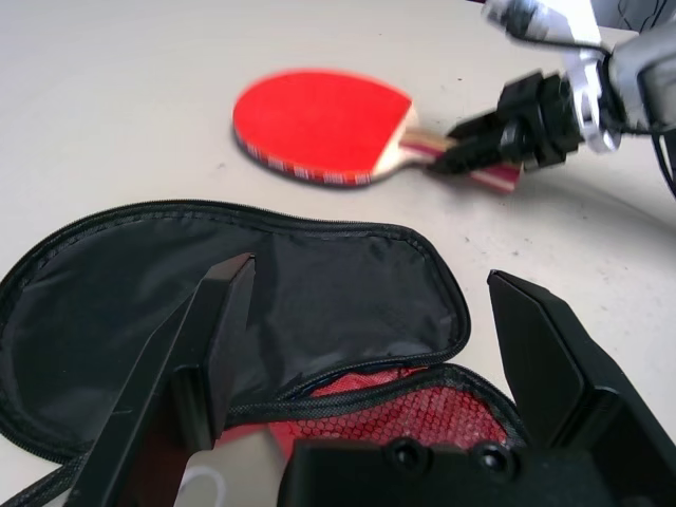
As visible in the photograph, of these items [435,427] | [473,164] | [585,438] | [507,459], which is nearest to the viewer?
[507,459]

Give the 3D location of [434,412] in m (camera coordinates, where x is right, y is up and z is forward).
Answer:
(0.048, -0.077, 0.205)

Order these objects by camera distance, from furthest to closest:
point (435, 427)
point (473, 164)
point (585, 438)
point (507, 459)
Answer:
point (473, 164) > point (435, 427) > point (585, 438) > point (507, 459)

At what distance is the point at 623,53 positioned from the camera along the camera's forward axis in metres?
0.261

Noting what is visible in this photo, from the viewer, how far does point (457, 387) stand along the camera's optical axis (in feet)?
0.699

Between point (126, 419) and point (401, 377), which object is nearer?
point (126, 419)

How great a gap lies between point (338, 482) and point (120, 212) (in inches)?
10.55

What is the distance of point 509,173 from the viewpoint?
33.1cm

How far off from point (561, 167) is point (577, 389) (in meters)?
0.356

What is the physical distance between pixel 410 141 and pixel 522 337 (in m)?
0.281

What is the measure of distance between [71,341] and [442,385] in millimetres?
199

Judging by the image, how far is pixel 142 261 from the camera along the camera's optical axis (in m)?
0.257

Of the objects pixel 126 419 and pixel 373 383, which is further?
pixel 373 383

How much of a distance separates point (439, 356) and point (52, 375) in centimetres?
20.1

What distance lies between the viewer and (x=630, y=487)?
7.3 cm

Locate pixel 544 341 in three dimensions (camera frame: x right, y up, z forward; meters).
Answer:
(0.047, -0.020, 0.094)

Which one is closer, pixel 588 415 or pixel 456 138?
pixel 588 415

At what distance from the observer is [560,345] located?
0.288ft

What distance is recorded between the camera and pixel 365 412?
8.02 inches

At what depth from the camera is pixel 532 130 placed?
294 mm

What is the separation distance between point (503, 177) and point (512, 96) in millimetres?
62

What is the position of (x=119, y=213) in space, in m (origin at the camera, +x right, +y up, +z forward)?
(-0.144, 0.028, 0.274)

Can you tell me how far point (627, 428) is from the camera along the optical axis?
0.242 ft
